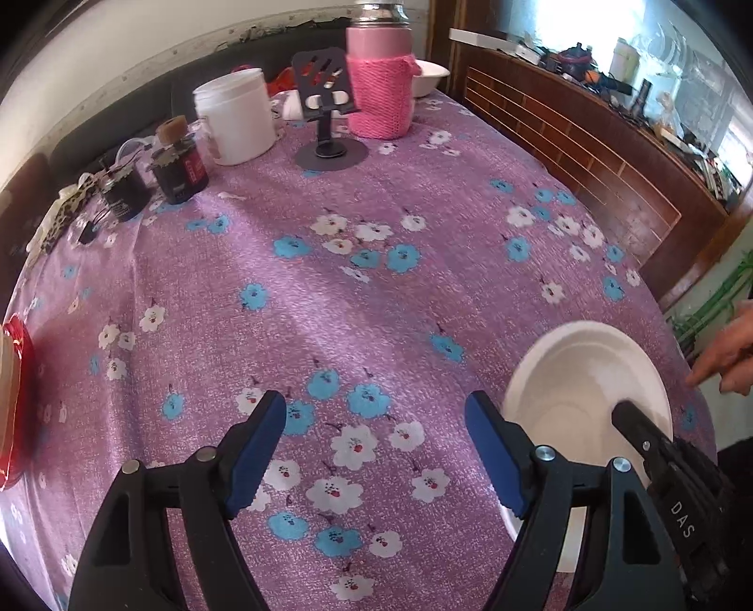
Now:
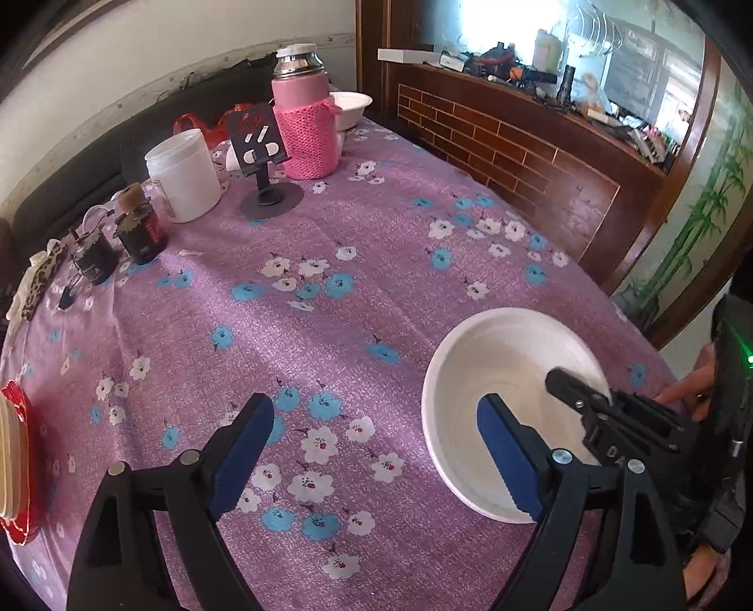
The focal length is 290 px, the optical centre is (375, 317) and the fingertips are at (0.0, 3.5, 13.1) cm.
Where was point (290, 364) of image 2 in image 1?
[333, 342]
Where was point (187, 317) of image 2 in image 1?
[215, 266]
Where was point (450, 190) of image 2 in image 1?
[531, 177]
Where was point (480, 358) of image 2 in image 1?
[556, 375]
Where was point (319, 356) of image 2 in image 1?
[372, 339]
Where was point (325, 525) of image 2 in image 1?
[343, 541]
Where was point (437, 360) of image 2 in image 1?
[523, 373]
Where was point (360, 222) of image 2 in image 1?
[432, 191]
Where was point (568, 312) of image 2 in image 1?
[640, 337]
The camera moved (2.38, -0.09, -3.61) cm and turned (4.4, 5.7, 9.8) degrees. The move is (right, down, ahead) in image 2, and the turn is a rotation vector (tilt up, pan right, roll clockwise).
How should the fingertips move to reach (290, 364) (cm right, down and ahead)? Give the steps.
In image 1: (333, 342)
Lens distortion: too large to triangulate
Estimated depth ~ 19.6 cm
Right of the camera ~ -6.0 cm
Down from the camera ~ 3.3 cm
Offset = (right, down, depth) - fingertips = (-6.0, 3.3, 19.6) - (0.0, 3.5, 13.1) = (-6.0, -0.2, 6.5) cm
If I closed now, would that point be between the fingertips? no
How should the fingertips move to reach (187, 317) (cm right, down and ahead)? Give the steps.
In image 1: (215, 266)
Lens distortion: too large to triangulate
Estimated depth ~ 22.5 cm
Right of the camera ~ -17.3 cm
Down from the camera ~ 0.0 cm
Offset = (right, down, depth) - fingertips = (-17.3, 0.0, 22.5) - (0.0, 3.5, 13.1) = (-17.3, -3.5, 9.4) cm
If I closed now, would that point be between the fingertips? no
